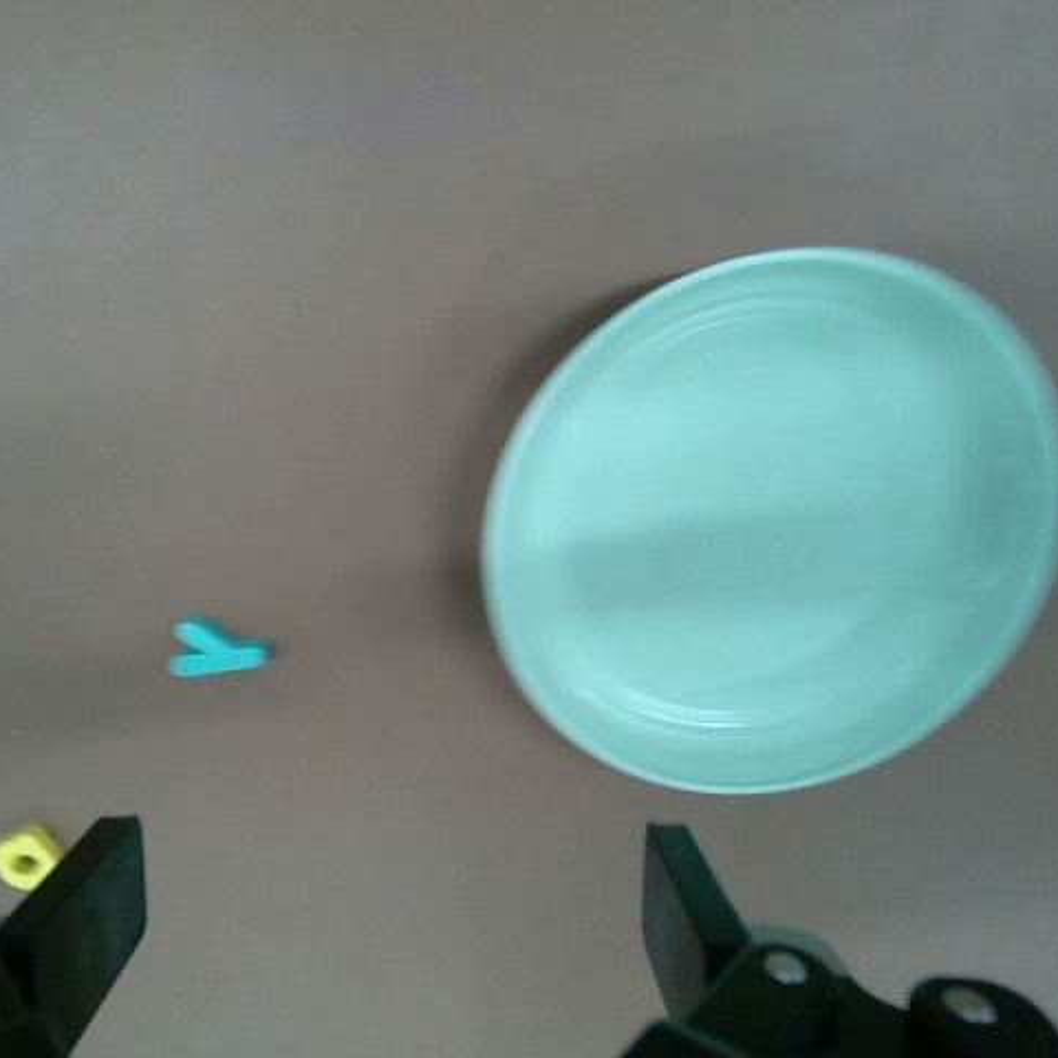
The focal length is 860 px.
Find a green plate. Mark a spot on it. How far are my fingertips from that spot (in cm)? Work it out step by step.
Where the fingertips would meet: at (401, 843), depth ≈ 16.4 cm
Green plate: at (776, 512), depth ≈ 31.0 cm
Ahead = object depth - fingertip depth = 31.0 - 16.4 = 14.6 cm
Right of the fingertips ≈ 12.7 cm
Down from the fingertips ≈ -6.7 cm
Straight-line distance = √(ahead² + right² + down²) = √(14.6² + 12.7² + (-6.7)²) = 20.5 cm
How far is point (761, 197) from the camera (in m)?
0.278
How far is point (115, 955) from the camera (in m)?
0.138
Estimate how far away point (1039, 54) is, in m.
0.266
